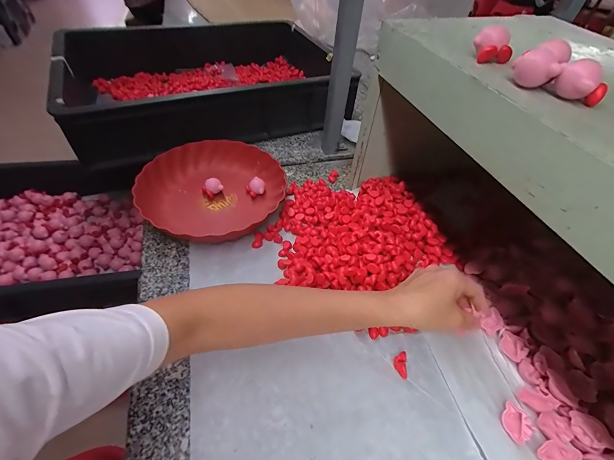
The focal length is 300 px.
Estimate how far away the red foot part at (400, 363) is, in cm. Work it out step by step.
Edge pixels: (402, 351), (403, 379)
Physical span: about 3.5 cm
Span in the image = sqrt((403 - 402)^2 + (379 - 351)^2) = 28 px
Depth = focal length * physical span / span in the image = 300 * 3.5 / 28 = 37.5 cm
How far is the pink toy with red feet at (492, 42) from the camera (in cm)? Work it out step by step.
Edge pixels: (474, 47), (511, 47)
Physical span: about 3.7 cm
Span in the image = 511 - 474 = 37 px
Depth = focal length * physical span / span in the image = 300 * 3.7 / 37 = 30.0 cm
